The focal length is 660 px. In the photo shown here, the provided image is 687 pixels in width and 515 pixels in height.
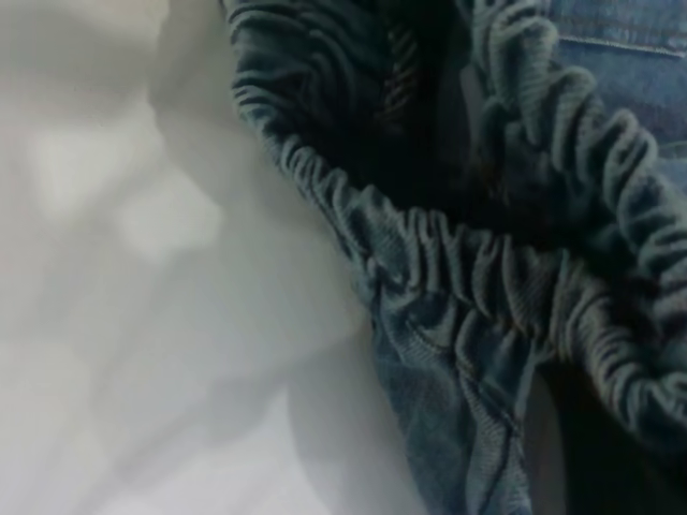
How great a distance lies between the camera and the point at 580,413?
3.97 inches

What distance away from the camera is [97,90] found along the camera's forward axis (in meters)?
0.19

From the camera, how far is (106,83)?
0.19 meters

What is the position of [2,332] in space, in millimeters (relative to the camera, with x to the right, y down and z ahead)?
(-95, 18, 182)

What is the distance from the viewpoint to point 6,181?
178mm

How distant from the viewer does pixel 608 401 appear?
10.6cm

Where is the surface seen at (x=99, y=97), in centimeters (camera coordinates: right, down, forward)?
(-7.2, -4.8, 18.9)

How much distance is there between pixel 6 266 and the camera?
181 mm

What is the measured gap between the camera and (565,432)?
96 millimetres

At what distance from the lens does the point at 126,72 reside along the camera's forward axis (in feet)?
0.63

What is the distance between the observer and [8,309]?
18.2 centimetres
